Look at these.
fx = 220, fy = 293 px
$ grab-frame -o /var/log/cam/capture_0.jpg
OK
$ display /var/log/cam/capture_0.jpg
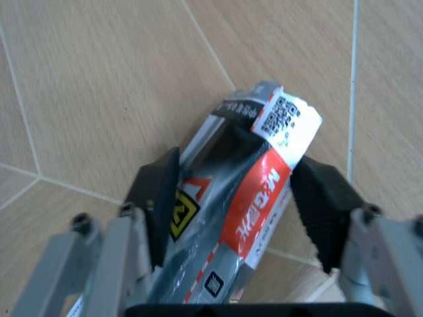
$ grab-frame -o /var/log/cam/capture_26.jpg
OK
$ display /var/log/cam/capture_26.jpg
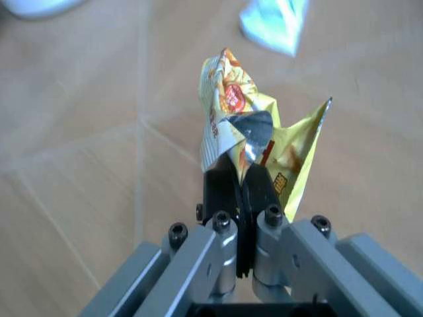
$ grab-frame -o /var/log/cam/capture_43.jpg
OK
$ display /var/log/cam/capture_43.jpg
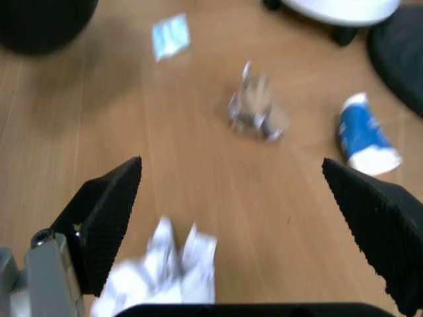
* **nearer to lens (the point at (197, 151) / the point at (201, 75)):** The point at (197, 151)
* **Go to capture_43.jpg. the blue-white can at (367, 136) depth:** 406 mm
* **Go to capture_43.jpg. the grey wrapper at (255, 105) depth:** 406 mm
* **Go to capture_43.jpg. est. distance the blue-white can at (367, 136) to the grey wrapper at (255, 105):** 220 mm
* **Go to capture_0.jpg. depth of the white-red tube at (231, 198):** 108 mm
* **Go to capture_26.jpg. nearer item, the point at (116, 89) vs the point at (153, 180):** The point at (153, 180)
